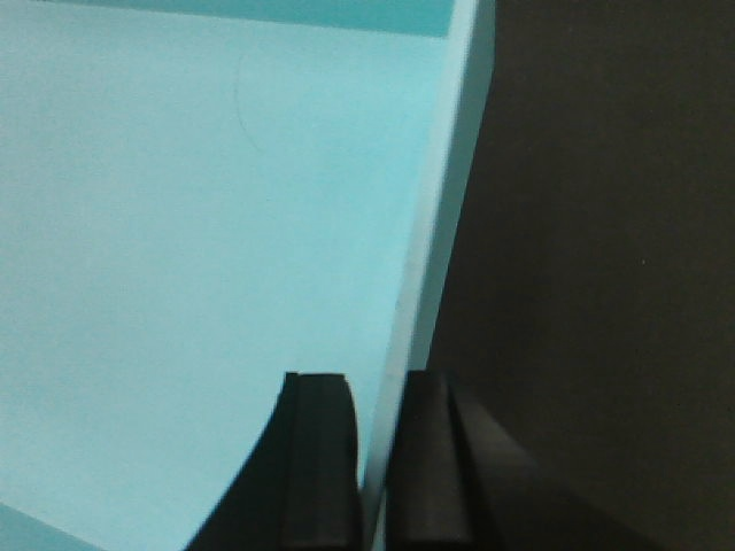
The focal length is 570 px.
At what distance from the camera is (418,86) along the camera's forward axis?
0.212 meters

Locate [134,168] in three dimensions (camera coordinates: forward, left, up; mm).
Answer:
(235, 96, 37)

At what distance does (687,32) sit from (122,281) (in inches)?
25.15

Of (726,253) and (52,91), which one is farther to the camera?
(726,253)

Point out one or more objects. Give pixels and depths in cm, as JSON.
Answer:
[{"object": "blue bin", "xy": [196, 230], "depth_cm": 22.6}]

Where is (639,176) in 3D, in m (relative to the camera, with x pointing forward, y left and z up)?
(0.555, -0.264, 0.080)

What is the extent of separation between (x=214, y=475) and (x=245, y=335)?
5.4 cm

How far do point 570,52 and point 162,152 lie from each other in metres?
0.547

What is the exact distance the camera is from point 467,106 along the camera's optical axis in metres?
0.147

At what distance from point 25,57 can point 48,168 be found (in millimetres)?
54

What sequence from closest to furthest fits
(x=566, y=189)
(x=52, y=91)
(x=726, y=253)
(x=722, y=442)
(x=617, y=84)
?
(x=52, y=91) < (x=722, y=442) < (x=726, y=253) < (x=566, y=189) < (x=617, y=84)

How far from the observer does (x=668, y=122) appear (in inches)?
22.68

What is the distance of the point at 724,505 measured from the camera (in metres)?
0.411

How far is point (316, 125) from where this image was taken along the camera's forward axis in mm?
218

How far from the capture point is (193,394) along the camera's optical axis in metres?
0.220

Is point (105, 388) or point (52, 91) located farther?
point (52, 91)

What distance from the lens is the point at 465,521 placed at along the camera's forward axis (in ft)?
0.264

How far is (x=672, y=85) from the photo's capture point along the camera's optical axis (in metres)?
0.596
